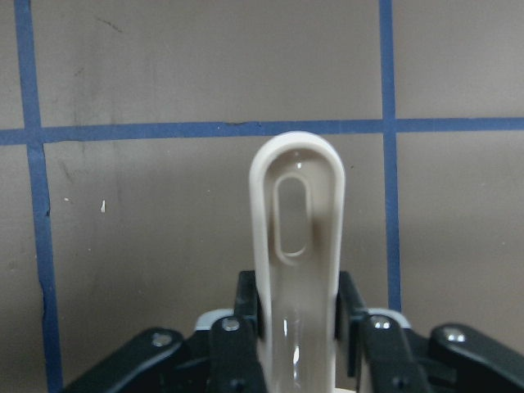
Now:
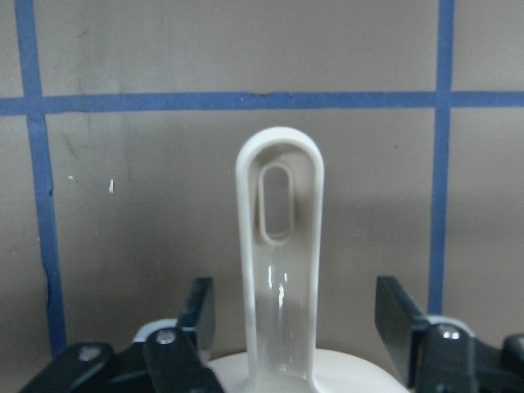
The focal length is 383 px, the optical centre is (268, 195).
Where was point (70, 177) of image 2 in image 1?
[66, 199]
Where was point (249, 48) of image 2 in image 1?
[224, 85]
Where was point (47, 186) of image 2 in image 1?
[45, 207]
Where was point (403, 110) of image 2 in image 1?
[356, 135]
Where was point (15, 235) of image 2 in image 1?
[14, 252]
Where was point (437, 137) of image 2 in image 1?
[386, 157]
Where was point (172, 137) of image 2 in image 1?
[157, 161]
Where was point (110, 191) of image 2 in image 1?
[102, 211]
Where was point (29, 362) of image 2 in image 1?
[25, 371]
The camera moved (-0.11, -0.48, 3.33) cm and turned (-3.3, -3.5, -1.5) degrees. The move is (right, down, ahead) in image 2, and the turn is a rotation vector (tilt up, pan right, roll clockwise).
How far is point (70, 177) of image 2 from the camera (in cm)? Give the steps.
In image 1: (66, 199)
Lens distortion: small
Corrected for the turn = (66, 199) rotated by (3.3, 3.5, 1.5) degrees = (95, 172)
Disparity in x = 95 - 70 = 25 px
Pixels from centre = 95 - 268 = -173 px
Depth = (focal length * move right - pixels from centre * move ahead) / disparity = (383 * (-0.11) - (-173) * 3.33) / 25 = (-42.13 - (-576.09)) / 25 = 533.96 / 25 = 21.4 cm
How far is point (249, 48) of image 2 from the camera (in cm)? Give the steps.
In image 1: (224, 85)
Lens distortion: small
Corrected for the turn = (224, 85) rotated by (3.3, 3.5, 1.5) degrees = (250, 60)
Disparity in y = 60 - 48 = 12 px
Pixels from centre = 60 - 195 = -135 px
Depth = (focal length * move down - pixels from centre * move ahead) / disparity = (383 * (-0.48) - (-135) * 3.33) / 12 = (-183.84 - (-449.55)) / 12 = 265.71 / 12 = 22.1 cm
